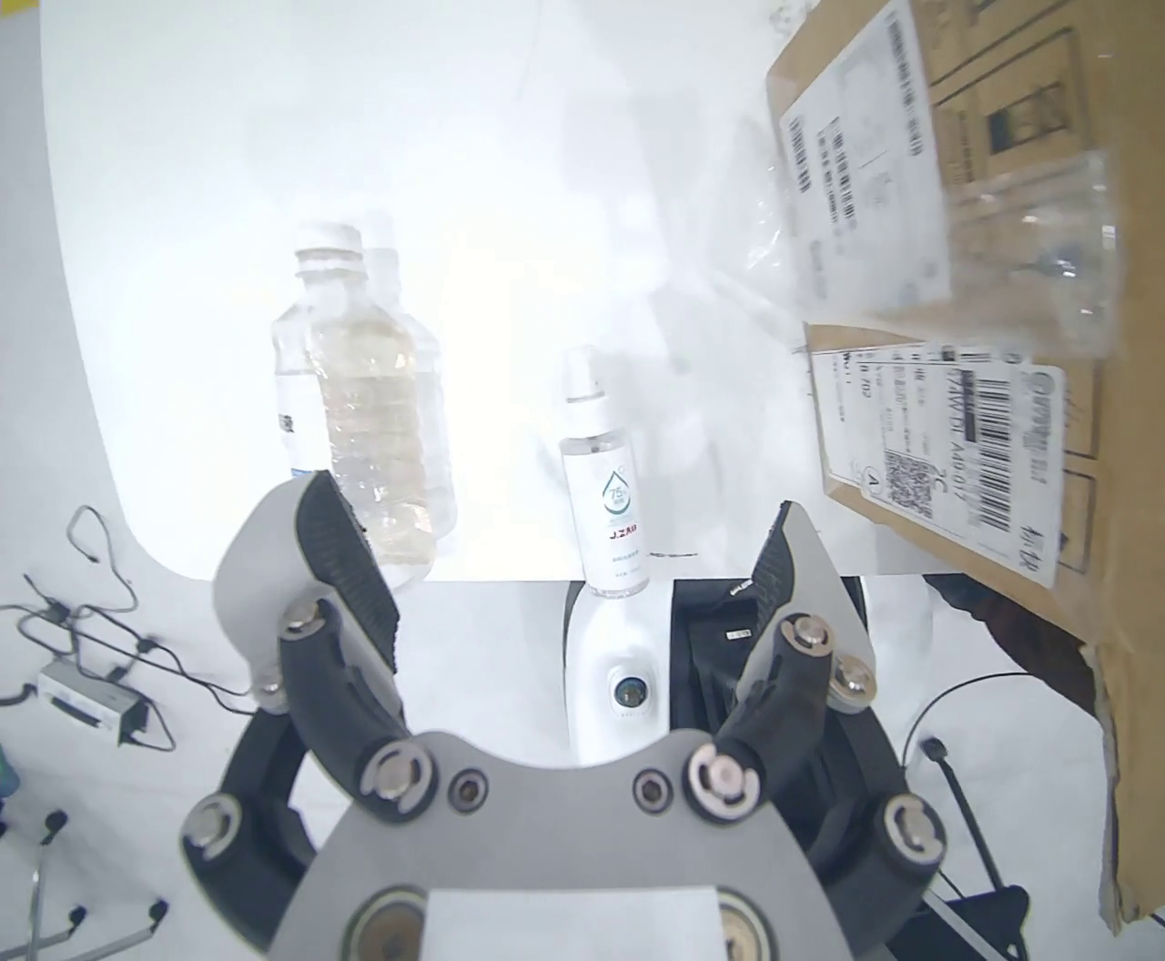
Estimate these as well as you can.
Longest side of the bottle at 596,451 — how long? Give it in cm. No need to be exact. 14 centimetres
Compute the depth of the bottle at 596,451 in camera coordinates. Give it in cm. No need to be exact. 23 centimetres
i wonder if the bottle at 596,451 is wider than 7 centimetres No
